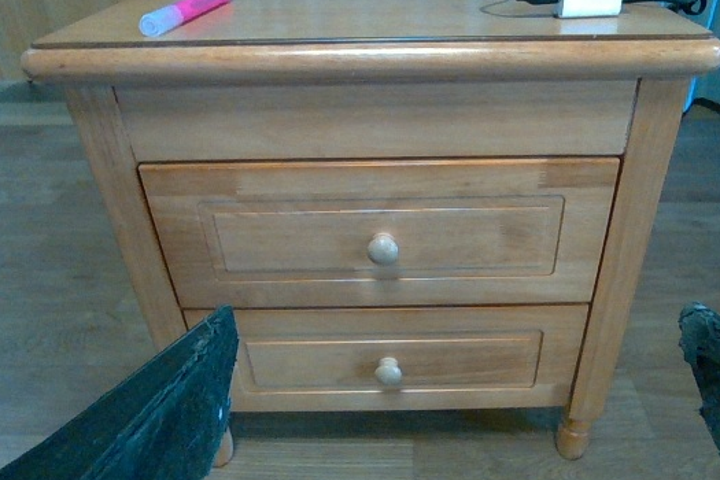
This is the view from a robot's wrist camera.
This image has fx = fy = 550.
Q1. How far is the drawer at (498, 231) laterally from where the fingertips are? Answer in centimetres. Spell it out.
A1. seven centimetres right

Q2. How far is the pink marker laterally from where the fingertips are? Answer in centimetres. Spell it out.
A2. eighteen centimetres left

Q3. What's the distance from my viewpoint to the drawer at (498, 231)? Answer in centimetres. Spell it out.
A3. forty-five centimetres

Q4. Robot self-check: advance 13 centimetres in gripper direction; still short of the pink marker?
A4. yes

